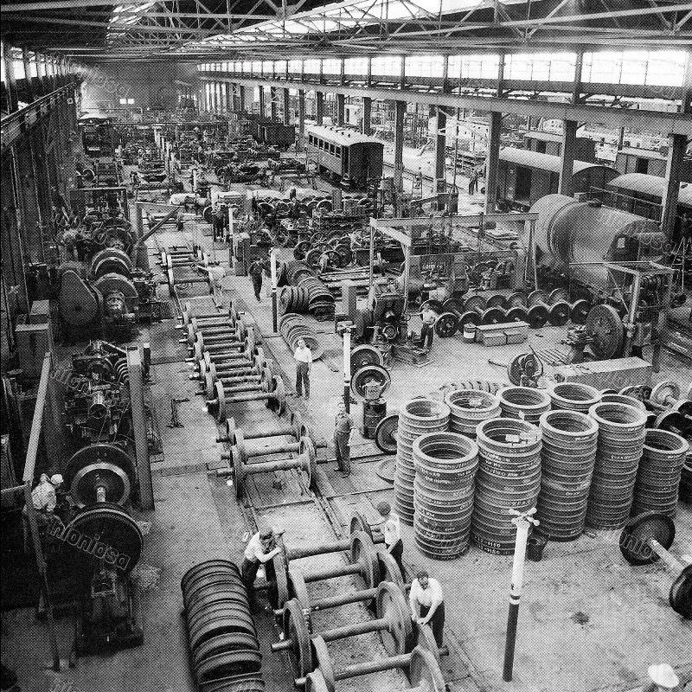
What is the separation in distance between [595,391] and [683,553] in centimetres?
256

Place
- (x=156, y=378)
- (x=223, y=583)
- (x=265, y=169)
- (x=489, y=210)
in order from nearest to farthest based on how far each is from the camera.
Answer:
(x=223, y=583) < (x=156, y=378) < (x=489, y=210) < (x=265, y=169)

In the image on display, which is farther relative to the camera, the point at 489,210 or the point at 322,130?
the point at 322,130

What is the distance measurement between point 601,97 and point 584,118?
7.99 metres

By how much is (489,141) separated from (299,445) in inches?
809

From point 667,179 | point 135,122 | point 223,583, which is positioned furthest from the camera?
point 135,122

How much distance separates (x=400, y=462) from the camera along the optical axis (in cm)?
1039

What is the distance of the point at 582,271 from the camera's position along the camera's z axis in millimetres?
19500

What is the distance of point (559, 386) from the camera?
11172 mm

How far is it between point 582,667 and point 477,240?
15815 mm

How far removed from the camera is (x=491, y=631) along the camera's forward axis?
8.30 metres

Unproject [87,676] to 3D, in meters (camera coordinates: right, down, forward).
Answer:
(-2.68, 3.44, 7.56)

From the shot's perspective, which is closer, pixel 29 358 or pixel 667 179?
pixel 29 358

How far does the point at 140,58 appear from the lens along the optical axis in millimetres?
45781

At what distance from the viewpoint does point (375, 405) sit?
12.6 metres

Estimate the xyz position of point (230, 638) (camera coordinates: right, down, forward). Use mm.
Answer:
(-1158, 2937, 7305)

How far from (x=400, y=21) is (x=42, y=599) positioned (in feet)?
57.1

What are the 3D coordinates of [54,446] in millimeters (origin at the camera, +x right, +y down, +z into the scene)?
(-4442, 1533, 11078)

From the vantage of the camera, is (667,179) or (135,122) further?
(135,122)

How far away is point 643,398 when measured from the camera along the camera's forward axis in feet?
42.1

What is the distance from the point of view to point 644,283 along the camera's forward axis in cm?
1566

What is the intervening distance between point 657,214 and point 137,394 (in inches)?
774

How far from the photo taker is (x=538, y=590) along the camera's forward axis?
29.5ft
